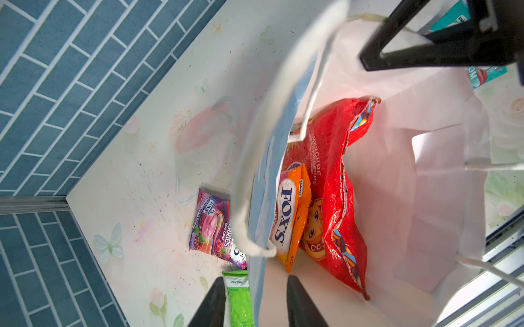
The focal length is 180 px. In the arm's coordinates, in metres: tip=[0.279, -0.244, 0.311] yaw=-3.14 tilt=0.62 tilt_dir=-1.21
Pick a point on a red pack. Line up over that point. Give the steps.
Red pack: at (332, 242)
Going straight down, the gripper lands at: (281, 232)
Error right in the picture ≈ 0.056 m
Error up in the picture ≈ 0.000 m
Picture right, in the arm's axes = (cos(yaw), sin(yaw)) = (cos(-3.14), sin(-3.14)) = (-1.000, -0.002)
Picture up, in the arm's axes = (-sin(yaw), cos(yaw)) = (0.002, -1.000)
Move = error right * picture right + error up * picture up = 0.056 * (-1.000, -0.002) + 0.000 * (0.002, -1.000) = (-0.056, 0.000) m
New position = tip + move = (0.279, -0.244) + (-0.056, 0.000) = (0.223, -0.244) m
Distance to move = sqrt((-0.056)^2 + 0.000^2) = 0.056 m
Lined up before moving (within 0.02 m)? 0.056 >= 0.02, so no
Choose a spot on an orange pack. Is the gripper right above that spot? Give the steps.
Orange pack: at (293, 192)
Going straight down, the gripper lands at: (281, 232)
Error right in the picture ≈ 0.017 m
Error up in the picture ≈ 0.050 m
Picture right, in the arm's axes = (cos(yaw), sin(yaw)) = (cos(-3.14), sin(-3.14)) = (-1.000, -0.002)
Picture up, in the arm's axes = (-sin(yaw), cos(yaw)) = (0.002, -1.000)
Move = error right * picture right + error up * picture up = 0.017 * (-1.000, -0.002) + 0.050 * (0.002, -1.000) = (-0.017, -0.050) m
New position = tip + move = (0.279, -0.244) + (-0.017, -0.050) = (0.262, -0.294) m
Distance to move = sqrt((-0.017)^2 + (-0.050)^2) = 0.053 m
Lined up (within 0.02 m)? 0.053 >= 0.02, so no
